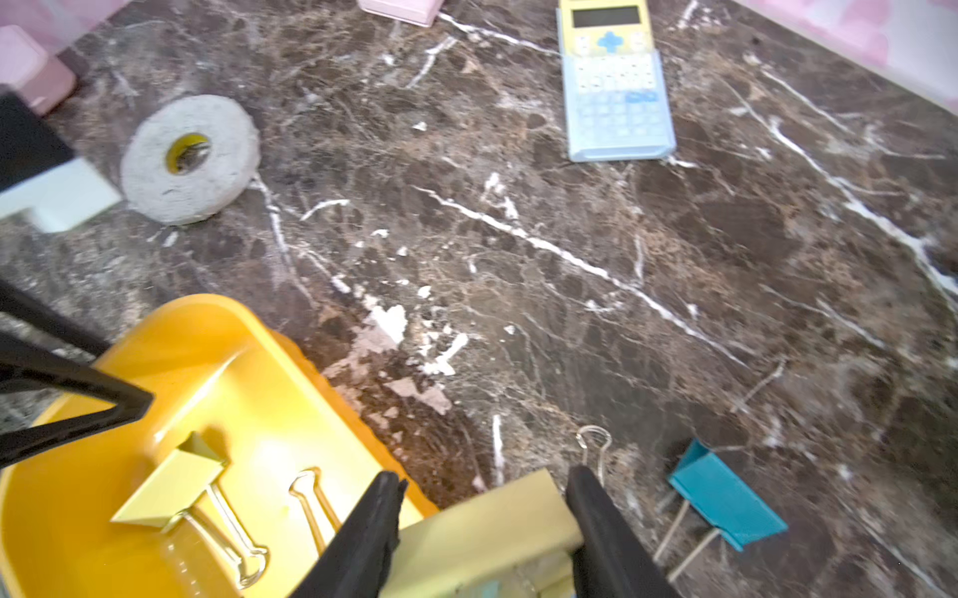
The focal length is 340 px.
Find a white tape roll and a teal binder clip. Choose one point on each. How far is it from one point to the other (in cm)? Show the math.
White tape roll: at (201, 129), depth ≈ 30.4 cm
Teal binder clip: at (743, 520), depth ≈ 19.5 cm
Offset across the image ≈ 48.4 cm
Depth offset = 30.4 − 19.5 = 10.9 cm
Distance = √(offset across the image² + depth offset²) = √(48.4² + 10.9²) = 49.6 cm
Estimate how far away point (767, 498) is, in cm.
21.0
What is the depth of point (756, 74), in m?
0.292
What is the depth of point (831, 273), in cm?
24.2
